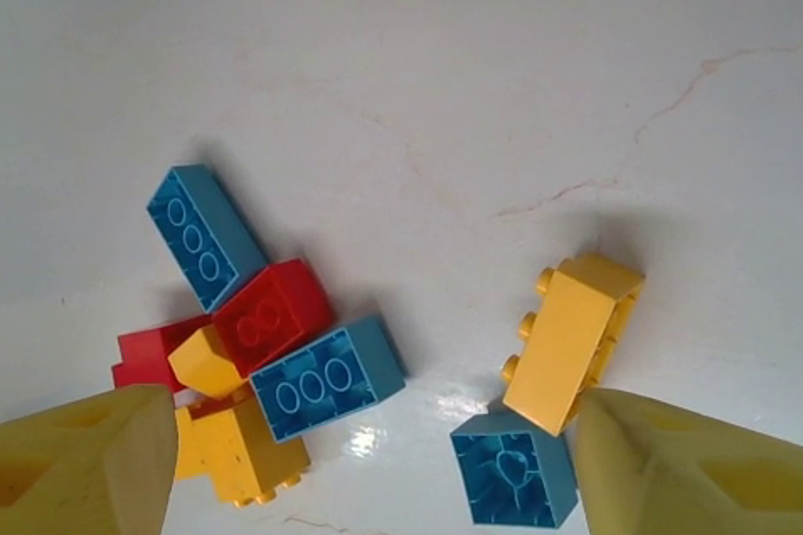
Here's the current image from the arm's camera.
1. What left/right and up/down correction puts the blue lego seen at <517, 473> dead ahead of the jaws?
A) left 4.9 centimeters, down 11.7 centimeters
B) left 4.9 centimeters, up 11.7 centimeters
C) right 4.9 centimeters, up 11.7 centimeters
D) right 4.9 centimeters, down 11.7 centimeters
D
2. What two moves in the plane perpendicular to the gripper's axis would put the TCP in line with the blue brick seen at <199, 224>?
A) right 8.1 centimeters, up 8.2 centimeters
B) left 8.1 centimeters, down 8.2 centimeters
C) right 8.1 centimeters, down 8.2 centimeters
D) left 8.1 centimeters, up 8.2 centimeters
B
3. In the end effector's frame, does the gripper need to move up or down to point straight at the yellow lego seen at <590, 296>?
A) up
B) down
B
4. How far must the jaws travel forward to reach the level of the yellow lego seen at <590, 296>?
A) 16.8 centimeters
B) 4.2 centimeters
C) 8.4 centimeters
C
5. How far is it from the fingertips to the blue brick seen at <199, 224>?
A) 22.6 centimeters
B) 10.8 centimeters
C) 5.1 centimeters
A
